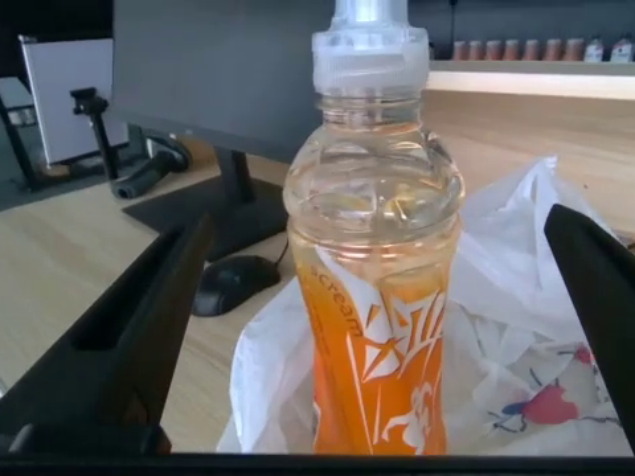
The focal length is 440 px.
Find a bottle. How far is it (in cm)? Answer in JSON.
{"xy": [373, 184], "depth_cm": 14.2}
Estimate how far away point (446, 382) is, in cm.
29.3
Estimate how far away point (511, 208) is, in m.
0.359
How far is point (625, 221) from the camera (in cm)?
48.0
